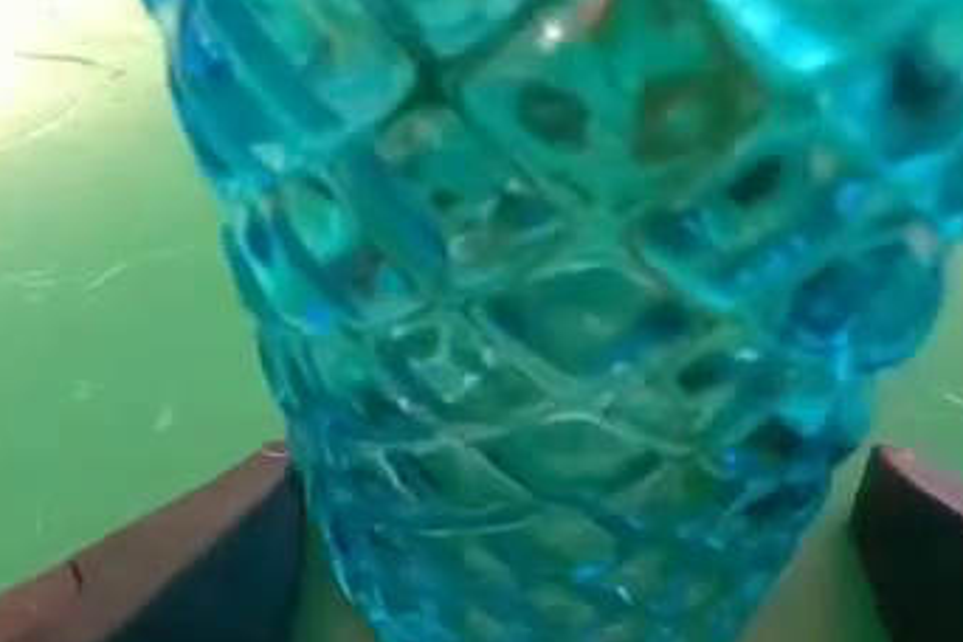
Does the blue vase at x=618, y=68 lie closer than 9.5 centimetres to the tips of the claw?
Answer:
Yes
